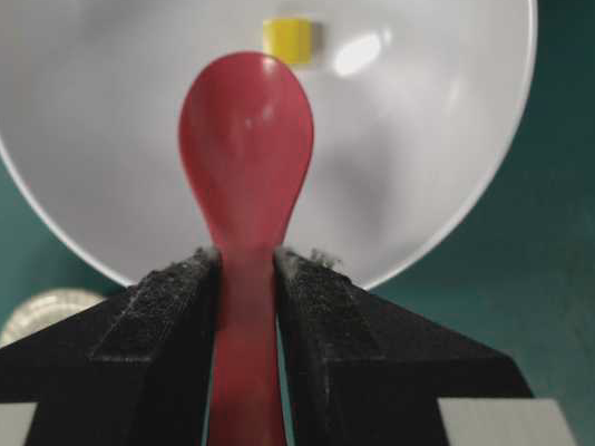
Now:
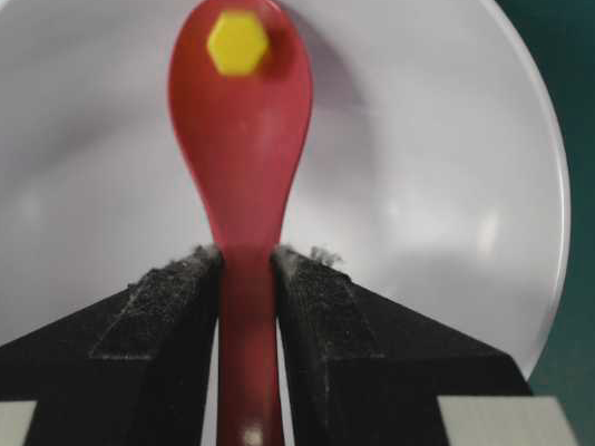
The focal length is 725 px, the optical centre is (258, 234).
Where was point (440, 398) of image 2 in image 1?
on the gripper
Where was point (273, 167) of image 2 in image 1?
moved
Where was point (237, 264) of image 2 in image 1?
moved
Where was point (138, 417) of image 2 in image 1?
on the gripper
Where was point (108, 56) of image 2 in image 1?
out of view
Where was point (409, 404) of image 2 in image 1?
on the gripper
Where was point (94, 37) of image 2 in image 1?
out of view
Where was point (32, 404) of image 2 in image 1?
on the gripper
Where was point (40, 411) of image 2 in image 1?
on the gripper
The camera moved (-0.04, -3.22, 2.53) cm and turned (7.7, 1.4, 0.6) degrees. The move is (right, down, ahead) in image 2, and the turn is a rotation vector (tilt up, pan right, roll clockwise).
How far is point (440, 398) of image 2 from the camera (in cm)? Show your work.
Match in image 1: it moves with the camera, so can't triangulate
Depth ~ 7.7 cm
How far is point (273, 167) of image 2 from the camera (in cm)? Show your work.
Match in image 1: it moved, so can't triangulate
Depth ~ 16.1 cm
